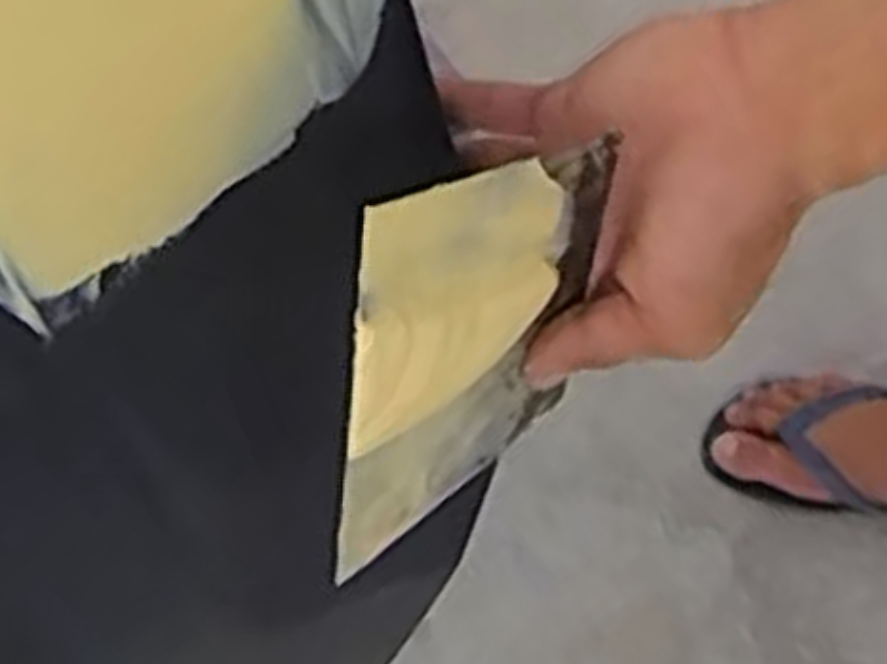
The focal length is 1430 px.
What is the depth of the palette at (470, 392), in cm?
41.1
